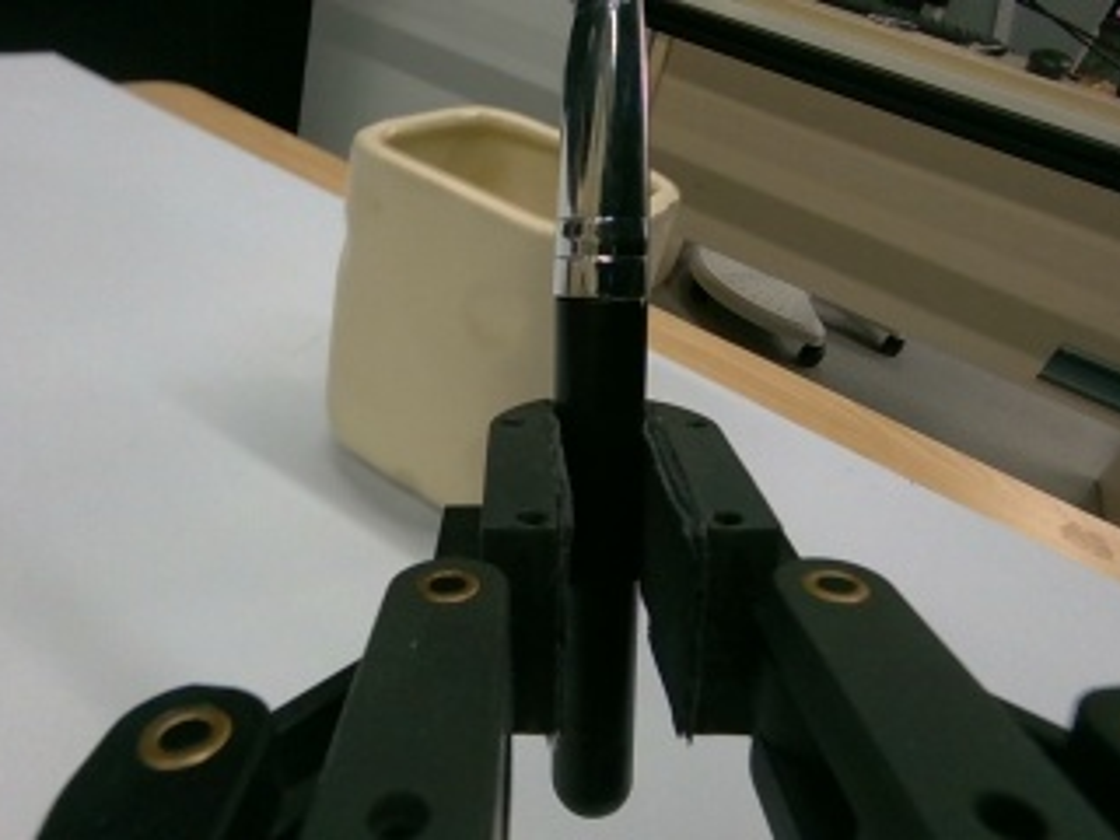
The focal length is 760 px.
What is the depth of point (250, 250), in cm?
36.5
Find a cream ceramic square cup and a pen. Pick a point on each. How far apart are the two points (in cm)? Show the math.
Cream ceramic square cup: at (446, 309), depth ≈ 20.5 cm
Pen: at (593, 379), depth ≈ 9.6 cm
Difference across the image ≈ 4.0 cm
Depth difference = 20.5 − 9.6 = 10.9 cm
Total distance = √(difference across the image² + depth difference²) = √(4.0² + 10.9²) = 11.6 cm
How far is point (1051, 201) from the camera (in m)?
1.112
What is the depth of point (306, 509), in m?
0.238
